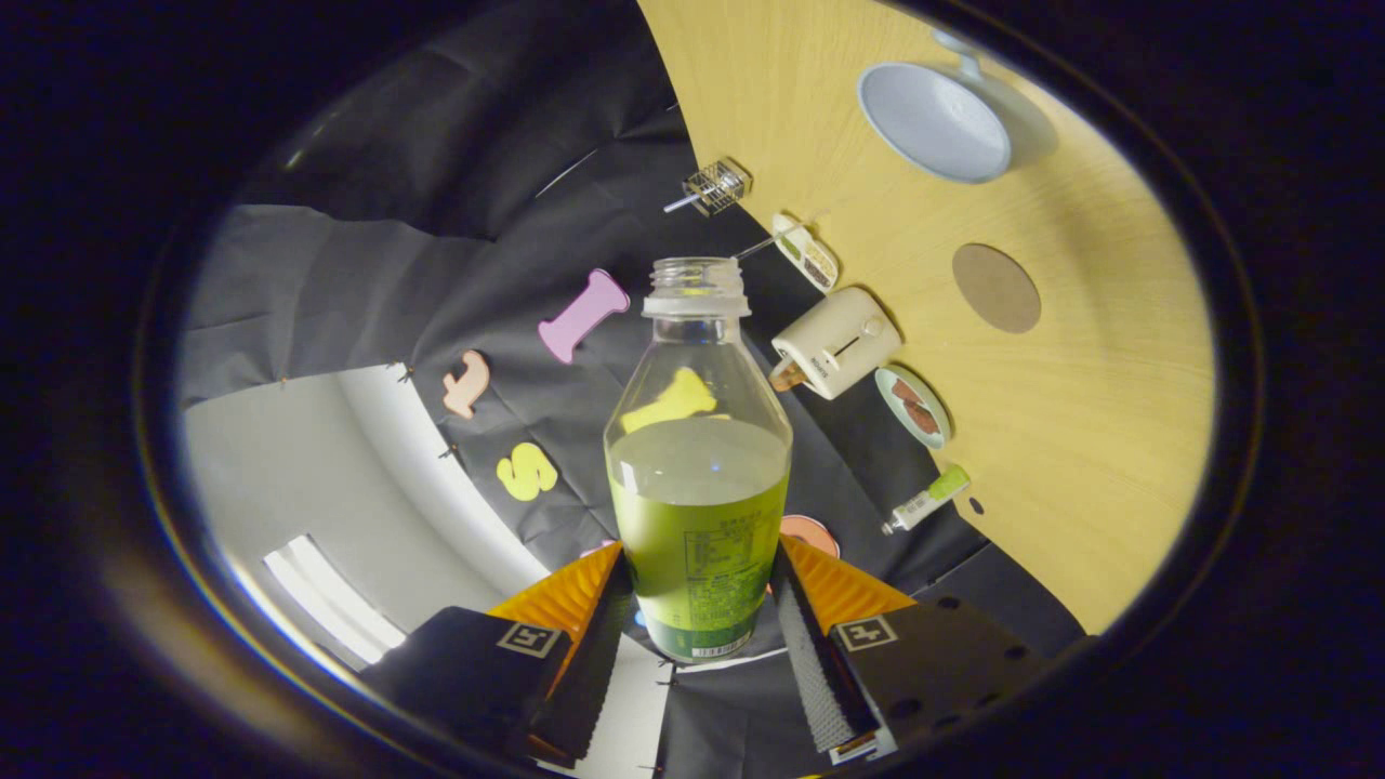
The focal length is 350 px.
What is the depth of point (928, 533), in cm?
74.1
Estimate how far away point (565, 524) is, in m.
0.99
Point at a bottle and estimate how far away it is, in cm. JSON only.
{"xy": [699, 434], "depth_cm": 9.6}
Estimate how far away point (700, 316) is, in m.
0.10
